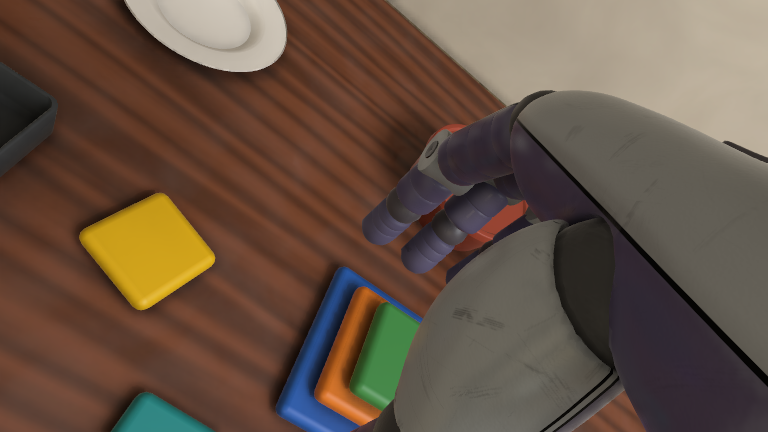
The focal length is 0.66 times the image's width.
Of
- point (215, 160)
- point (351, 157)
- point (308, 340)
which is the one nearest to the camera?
point (308, 340)

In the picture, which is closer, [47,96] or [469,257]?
[469,257]

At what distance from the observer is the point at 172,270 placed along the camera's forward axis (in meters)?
0.315

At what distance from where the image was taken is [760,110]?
6.638 ft

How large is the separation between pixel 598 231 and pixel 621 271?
1.1 cm

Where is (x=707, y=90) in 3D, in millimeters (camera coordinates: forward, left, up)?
(2027, -1275, 495)

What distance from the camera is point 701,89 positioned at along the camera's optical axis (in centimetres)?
203.1

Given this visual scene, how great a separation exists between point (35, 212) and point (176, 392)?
133 millimetres

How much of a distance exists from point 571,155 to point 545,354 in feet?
0.125

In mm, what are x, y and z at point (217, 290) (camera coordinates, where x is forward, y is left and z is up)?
(340, 110, -49)

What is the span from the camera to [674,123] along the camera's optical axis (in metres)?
0.092

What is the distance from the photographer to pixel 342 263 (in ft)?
1.339

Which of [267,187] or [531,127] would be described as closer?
[531,127]

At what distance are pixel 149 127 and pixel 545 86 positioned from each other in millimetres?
2099

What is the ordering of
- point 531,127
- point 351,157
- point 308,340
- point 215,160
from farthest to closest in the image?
point 351,157 > point 215,160 > point 308,340 > point 531,127

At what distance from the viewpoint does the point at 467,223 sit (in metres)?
0.200

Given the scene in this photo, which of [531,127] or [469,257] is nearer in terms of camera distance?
[531,127]

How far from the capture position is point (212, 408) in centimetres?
30.6

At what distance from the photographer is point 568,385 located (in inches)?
3.10

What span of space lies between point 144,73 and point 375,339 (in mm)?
257

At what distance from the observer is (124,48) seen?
38.0cm

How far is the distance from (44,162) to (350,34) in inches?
13.01

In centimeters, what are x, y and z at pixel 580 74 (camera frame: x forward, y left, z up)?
(213.0, -81.4, 58.6)
